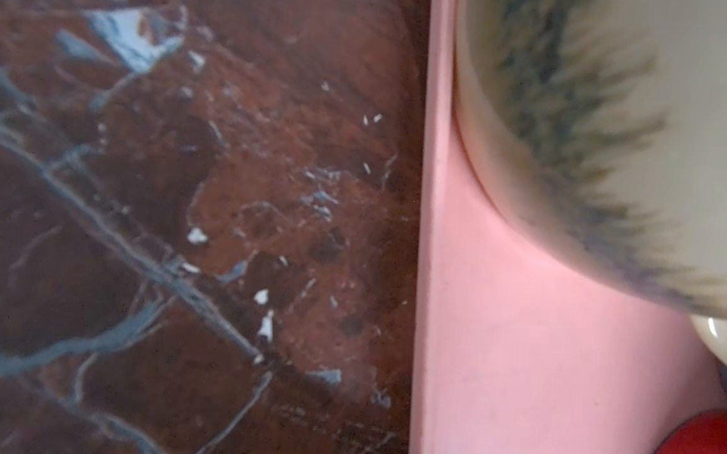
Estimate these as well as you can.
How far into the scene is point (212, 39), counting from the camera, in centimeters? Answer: About 8.8 cm from the camera.
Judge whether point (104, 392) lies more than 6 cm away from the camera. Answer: Yes
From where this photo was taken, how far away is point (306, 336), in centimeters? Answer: 9.0 cm, roughly.
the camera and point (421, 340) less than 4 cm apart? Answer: No
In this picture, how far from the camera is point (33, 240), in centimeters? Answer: Looks like 7.8 cm.
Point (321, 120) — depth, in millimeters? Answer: Maybe 93 mm.
